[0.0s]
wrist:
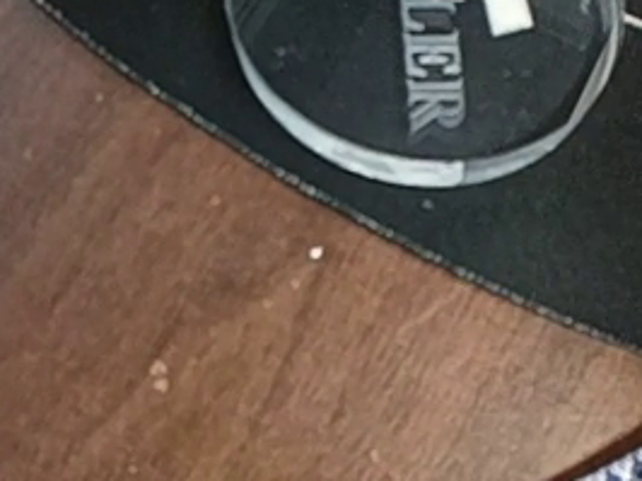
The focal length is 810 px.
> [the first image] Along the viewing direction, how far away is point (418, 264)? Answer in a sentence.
From where the picture was taken, point (418, 264) is about 11.8 centimeters away.
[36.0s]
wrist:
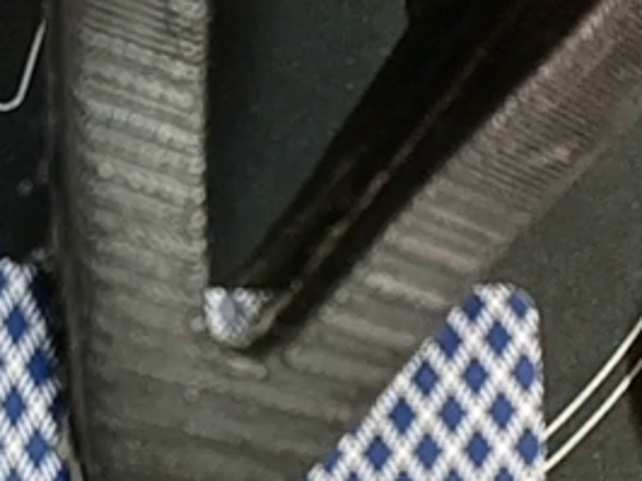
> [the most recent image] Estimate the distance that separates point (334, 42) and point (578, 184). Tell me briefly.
The estimated distance from point (578, 184) to point (334, 42) is 6.1 centimeters.
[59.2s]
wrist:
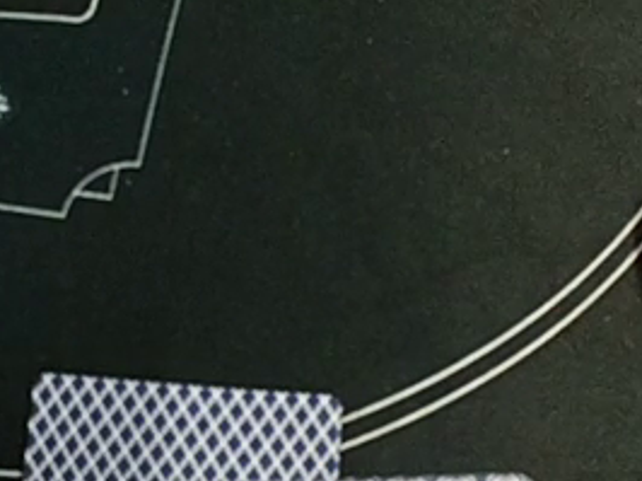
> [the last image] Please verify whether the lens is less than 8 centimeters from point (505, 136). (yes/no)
No.
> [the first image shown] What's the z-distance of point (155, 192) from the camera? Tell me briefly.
Point (155, 192) is at a depth of 12.1 centimeters.
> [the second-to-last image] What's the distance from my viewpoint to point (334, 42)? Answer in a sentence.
Seen from the camera, point (334, 42) lies at a depth of 17.5 centimeters.
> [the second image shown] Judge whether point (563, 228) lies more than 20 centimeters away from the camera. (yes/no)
No.
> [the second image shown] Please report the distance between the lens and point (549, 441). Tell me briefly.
In camera coordinates, point (549, 441) has a depth of 15.1 centimeters.
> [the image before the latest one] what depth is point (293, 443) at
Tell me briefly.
The depth at point (293, 443) is 5.9 centimeters.
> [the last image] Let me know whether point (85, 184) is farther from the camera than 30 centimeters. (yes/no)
No.
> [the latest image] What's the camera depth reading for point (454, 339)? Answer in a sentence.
Relative to the camera, point (454, 339) sits at a depth of 16.6 centimeters.
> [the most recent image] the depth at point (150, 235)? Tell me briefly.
Point (150, 235) appears at a camera distance of 16.8 centimeters.
